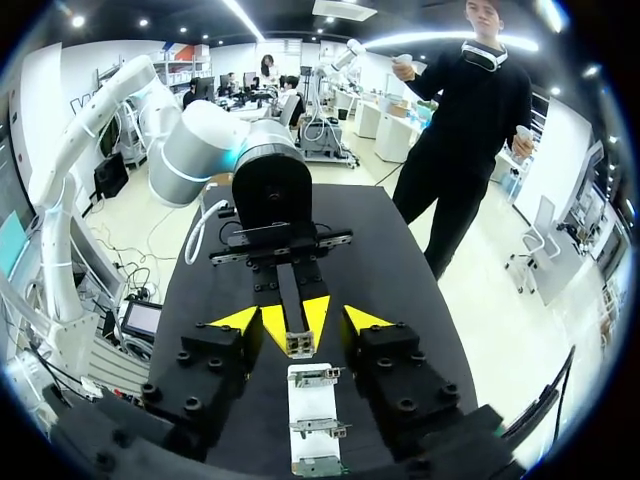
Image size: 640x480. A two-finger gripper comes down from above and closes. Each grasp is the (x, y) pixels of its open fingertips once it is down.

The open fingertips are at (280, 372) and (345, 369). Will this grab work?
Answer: Yes

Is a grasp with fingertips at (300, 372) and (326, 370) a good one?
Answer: No

